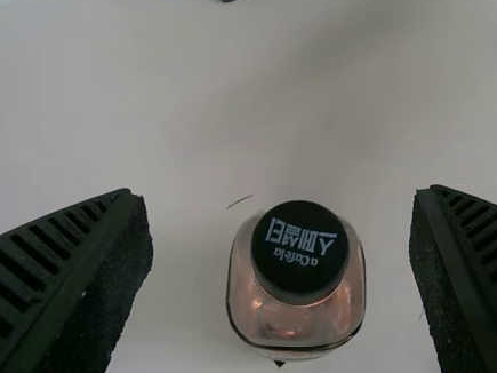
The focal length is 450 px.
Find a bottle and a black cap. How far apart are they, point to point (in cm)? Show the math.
Bottle: at (296, 284), depth ≈ 16.6 cm
Black cap: at (299, 238), depth ≈ 17.3 cm
Gap across the image ≈ 1.6 cm
Depth gap = 17.3 - 16.6 = 0.7 cm
Total distance = √(gap across the image² + depth gap²) = √(1.6² + 0.7²) = 1.7 cm
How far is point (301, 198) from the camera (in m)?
0.36
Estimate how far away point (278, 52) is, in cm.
42.8
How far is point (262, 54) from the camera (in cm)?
42.6
